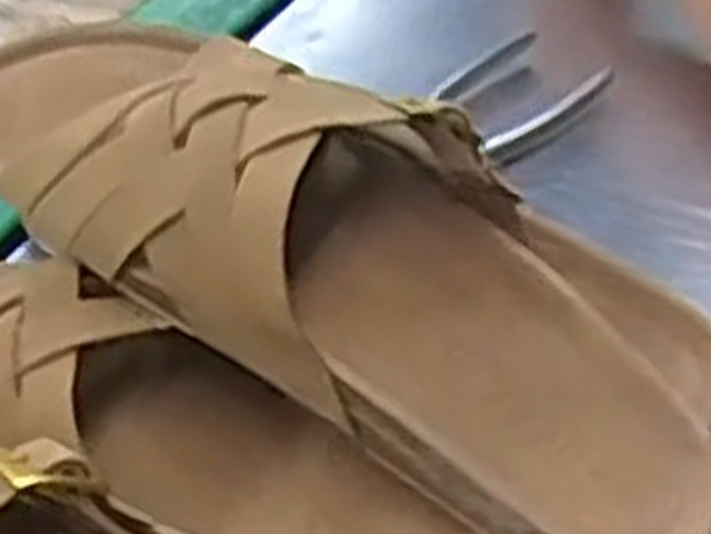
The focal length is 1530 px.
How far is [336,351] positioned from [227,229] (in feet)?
0.168

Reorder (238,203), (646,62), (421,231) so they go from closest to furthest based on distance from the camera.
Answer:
1. (238,203)
2. (421,231)
3. (646,62)

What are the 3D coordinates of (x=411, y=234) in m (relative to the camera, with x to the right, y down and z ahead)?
(0.018, -0.011, 0.494)

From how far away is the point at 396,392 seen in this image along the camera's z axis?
461mm

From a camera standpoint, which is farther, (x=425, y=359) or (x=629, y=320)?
(x=629, y=320)

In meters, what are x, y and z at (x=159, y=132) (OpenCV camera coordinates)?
(-0.058, -0.040, 0.452)

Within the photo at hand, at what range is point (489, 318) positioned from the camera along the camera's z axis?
483mm

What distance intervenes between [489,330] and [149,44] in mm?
152

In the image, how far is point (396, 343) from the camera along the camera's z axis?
471 mm

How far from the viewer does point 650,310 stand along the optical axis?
535 millimetres

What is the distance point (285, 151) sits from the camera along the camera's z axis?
1.442 feet

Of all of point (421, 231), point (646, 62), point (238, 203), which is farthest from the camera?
point (646, 62)

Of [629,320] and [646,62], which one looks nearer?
[629,320]

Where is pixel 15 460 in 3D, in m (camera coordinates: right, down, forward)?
(-0.093, 0.053, 0.413)

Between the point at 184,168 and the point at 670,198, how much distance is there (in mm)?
253

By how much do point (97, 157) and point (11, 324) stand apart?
0.059 metres

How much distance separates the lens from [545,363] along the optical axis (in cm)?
48.1

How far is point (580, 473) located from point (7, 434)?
171mm

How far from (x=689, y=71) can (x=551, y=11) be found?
0.282ft

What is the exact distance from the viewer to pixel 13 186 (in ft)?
1.574

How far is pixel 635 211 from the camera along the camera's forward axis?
620mm

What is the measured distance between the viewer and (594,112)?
0.662 metres

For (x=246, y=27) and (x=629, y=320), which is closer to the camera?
(x=629, y=320)
